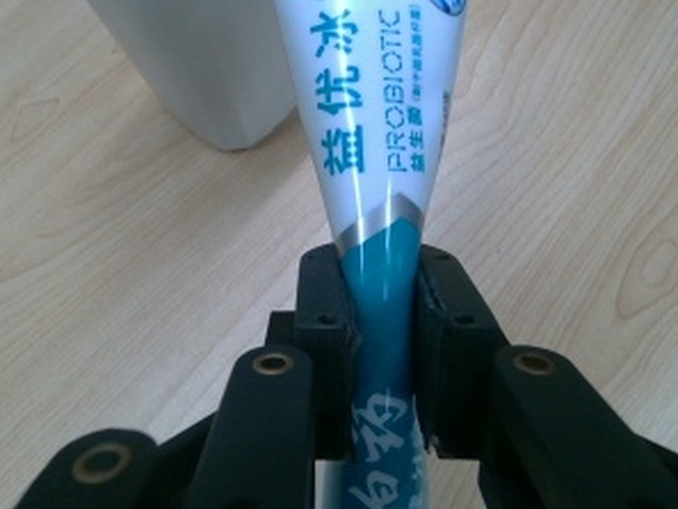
In the depth comparison of the surface at 402,441 and the surface at 238,489, the closer one is the surface at 238,489.
The camera is separated from the surface at 122,240 by 23.5 cm.
Seen from the camera, the surface at 535,156 lies at a depth of 24.0 cm.
The surface at 542,99 lies at roughly 24.7 cm from the camera.
The depth of the surface at 199,327 is 22.4 cm.
